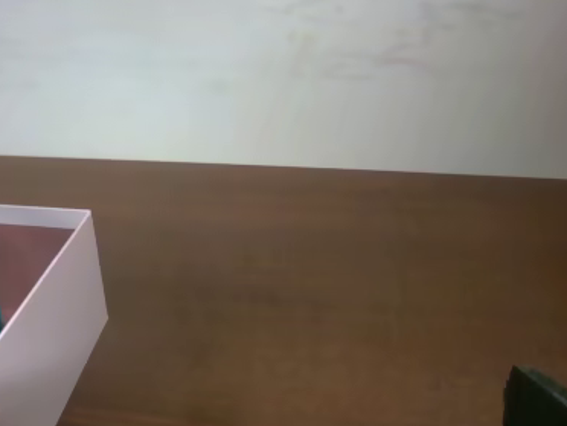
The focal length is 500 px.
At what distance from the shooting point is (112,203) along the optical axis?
1.709ft

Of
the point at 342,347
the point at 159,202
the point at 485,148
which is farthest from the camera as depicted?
the point at 485,148

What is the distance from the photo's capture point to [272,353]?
13.47 inches

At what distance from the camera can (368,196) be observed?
0.568 metres

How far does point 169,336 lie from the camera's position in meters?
0.349

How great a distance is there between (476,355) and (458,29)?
355mm

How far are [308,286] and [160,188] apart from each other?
0.233 meters

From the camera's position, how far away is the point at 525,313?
15.77 inches

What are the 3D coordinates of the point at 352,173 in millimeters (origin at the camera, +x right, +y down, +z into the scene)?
(83, -49, 623)

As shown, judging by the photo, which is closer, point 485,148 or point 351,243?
point 351,243

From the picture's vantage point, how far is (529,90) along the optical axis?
58.0 centimetres

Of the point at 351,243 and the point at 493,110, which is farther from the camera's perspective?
the point at 493,110

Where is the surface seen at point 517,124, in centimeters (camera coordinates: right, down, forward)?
(26.6, -10.1, 60.0)

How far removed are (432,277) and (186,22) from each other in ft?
1.231

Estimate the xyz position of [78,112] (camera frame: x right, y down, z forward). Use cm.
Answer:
(-25.7, -12.6, 59.7)

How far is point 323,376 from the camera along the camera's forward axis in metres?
0.328

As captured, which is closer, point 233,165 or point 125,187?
point 125,187

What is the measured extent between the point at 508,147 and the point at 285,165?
26.2 cm

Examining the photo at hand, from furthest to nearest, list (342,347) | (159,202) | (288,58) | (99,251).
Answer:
(288,58) → (159,202) → (99,251) → (342,347)

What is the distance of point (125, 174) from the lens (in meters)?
0.586

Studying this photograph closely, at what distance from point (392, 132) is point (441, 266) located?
8.40 inches

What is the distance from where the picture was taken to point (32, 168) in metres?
0.586

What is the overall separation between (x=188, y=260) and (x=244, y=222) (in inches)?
3.37
